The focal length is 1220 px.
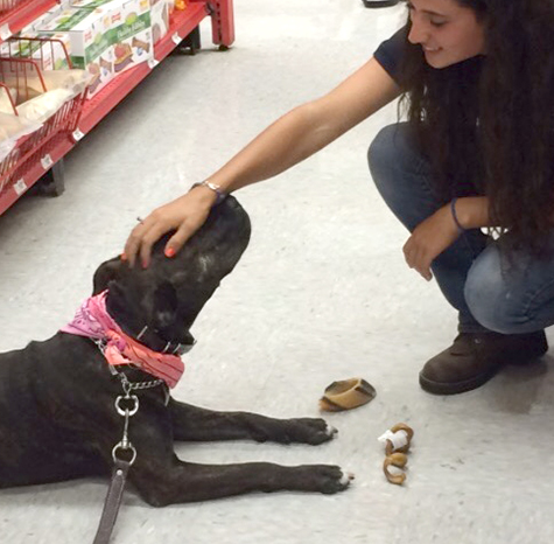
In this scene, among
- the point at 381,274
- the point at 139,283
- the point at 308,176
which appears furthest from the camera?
the point at 308,176

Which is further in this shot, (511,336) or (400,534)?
(511,336)

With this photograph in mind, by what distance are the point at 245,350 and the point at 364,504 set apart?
622 millimetres

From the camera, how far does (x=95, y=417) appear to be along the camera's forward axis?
6.99 ft

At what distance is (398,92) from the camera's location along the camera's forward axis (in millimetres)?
2366

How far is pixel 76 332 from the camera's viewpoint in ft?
6.96

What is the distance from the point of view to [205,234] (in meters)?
2.07

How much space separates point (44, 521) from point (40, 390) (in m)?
0.26

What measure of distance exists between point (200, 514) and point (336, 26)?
329cm

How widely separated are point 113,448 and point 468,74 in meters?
0.94

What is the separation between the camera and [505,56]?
82.0 inches

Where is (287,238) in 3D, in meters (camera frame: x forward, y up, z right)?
(3.28, 0.09, 0.03)

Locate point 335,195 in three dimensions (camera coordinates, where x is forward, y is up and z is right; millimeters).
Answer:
(3542, 222, 169)

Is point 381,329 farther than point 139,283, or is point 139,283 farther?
point 381,329

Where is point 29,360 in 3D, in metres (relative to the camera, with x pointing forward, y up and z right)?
(2.17, -0.16, -0.44)

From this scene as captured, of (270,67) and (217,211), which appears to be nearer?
(217,211)

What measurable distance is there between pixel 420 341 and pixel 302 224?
0.72 metres

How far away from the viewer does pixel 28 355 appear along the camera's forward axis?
7.14 ft

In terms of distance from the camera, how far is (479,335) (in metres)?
2.55

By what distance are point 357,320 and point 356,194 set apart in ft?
2.54

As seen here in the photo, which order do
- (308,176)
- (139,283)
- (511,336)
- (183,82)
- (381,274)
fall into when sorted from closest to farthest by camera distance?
(139,283) → (511,336) → (381,274) → (308,176) → (183,82)

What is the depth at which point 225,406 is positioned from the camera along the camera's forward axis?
2524 millimetres

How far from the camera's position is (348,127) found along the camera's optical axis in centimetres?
240
